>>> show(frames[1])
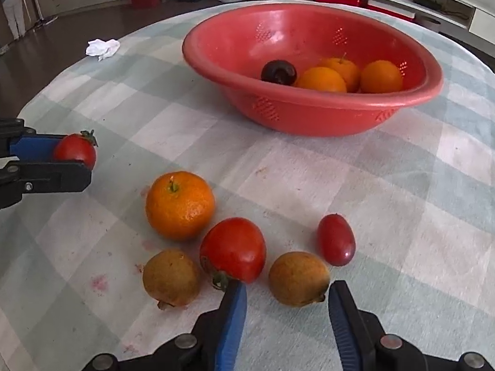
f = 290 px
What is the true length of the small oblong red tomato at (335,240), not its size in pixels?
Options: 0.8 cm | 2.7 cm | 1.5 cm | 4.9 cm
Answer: 2.7 cm
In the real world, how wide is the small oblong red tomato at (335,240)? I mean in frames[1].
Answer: 1.9 cm
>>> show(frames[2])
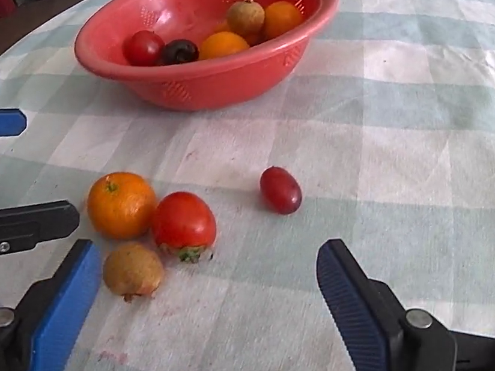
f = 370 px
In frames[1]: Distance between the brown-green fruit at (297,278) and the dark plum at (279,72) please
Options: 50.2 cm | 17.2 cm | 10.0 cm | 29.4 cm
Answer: 17.2 cm
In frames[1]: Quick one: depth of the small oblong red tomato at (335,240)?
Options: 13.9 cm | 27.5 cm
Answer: 13.9 cm
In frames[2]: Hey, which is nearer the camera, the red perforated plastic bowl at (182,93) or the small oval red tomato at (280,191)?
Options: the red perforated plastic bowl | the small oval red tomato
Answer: the small oval red tomato
